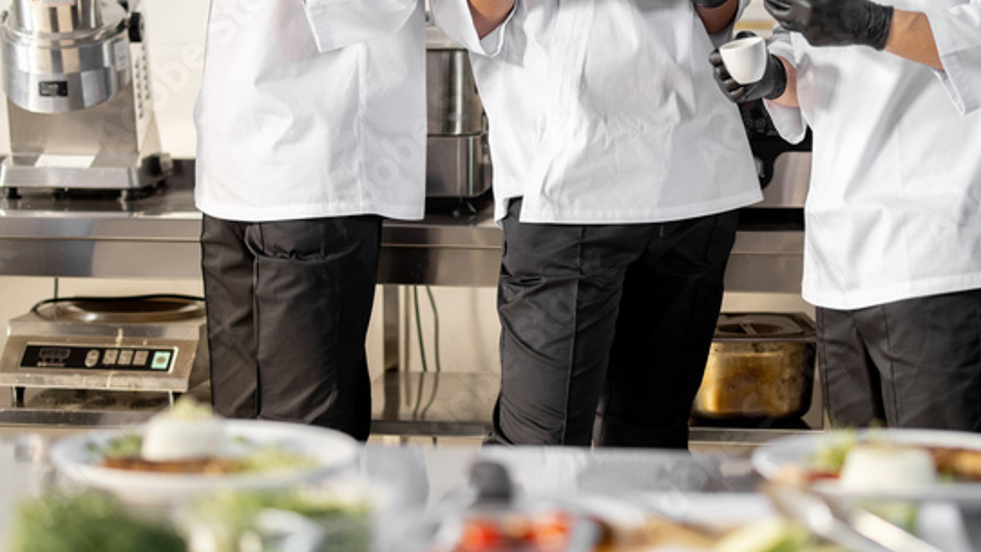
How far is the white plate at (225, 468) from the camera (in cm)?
125.5
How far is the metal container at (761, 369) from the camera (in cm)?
279.5
